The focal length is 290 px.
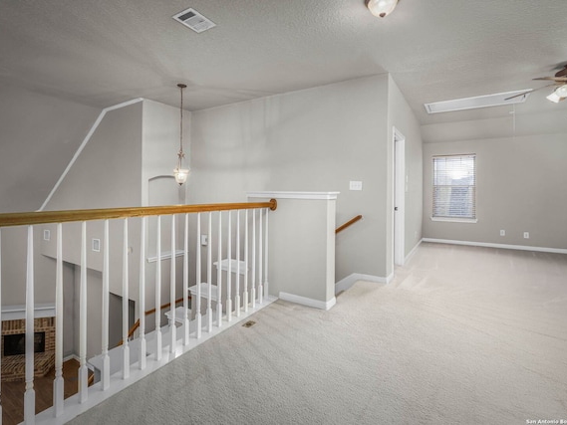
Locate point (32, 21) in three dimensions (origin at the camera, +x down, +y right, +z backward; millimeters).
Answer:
(-1634, -2139, -2575)

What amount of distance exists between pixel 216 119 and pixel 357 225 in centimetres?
314

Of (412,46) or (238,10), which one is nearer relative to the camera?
(238,10)

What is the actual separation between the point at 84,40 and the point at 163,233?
3.17 m

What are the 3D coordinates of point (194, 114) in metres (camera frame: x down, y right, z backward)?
(-1.82, -1.64, -5.51)

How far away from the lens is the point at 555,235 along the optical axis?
539cm

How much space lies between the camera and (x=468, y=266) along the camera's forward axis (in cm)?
436

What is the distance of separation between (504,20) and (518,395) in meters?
2.79

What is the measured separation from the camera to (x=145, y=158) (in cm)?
477

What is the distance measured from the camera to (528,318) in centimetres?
249

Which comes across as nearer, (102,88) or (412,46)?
(412,46)

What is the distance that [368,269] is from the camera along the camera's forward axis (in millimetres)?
3654

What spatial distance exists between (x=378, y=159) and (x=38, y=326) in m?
8.00

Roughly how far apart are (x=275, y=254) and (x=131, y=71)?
2.87 meters

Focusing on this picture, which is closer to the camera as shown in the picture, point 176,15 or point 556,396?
point 556,396

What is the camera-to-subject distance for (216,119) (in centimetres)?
520

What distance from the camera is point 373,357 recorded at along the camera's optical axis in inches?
76.9

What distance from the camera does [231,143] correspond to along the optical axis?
502 cm

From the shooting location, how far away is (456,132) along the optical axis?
596cm

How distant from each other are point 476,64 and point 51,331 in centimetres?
924

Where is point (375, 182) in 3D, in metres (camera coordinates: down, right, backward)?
(-0.37, 1.13, -3.56)

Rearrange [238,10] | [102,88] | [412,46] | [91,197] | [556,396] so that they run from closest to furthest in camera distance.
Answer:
[556,396] < [238,10] < [412,46] < [102,88] < [91,197]

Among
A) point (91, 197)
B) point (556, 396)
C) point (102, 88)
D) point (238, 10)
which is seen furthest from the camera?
point (91, 197)
